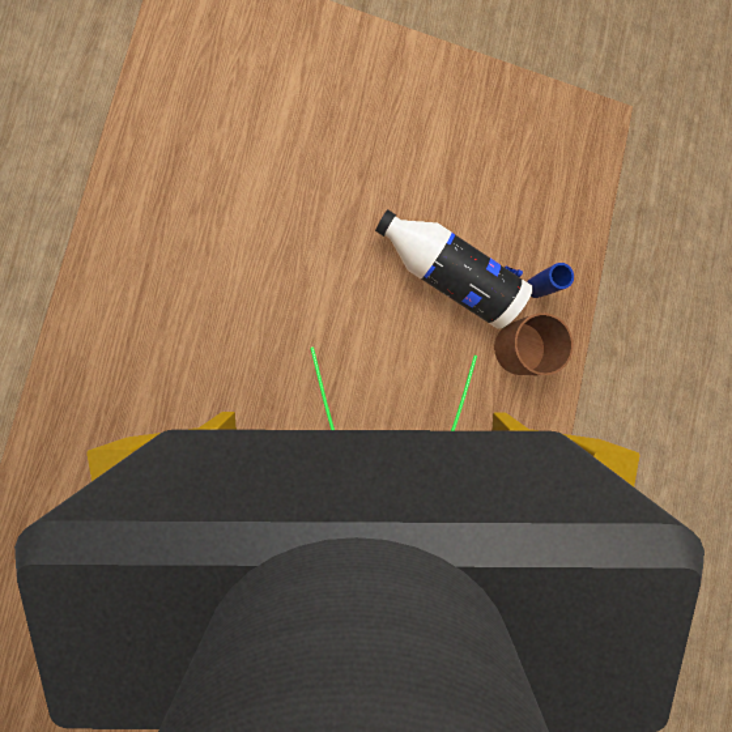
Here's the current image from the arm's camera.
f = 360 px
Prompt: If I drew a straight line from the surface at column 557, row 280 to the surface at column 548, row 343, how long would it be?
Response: approximately 3.3 inches

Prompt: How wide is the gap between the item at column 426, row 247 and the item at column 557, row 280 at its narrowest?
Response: approximately 0.8 inches

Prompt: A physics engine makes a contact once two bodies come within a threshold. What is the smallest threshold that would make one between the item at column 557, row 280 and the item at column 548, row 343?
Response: approximately 1.4 inches

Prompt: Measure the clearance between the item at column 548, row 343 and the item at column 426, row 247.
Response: approximately 0.4 inches

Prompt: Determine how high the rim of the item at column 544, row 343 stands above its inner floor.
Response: approximately 2.1 inches

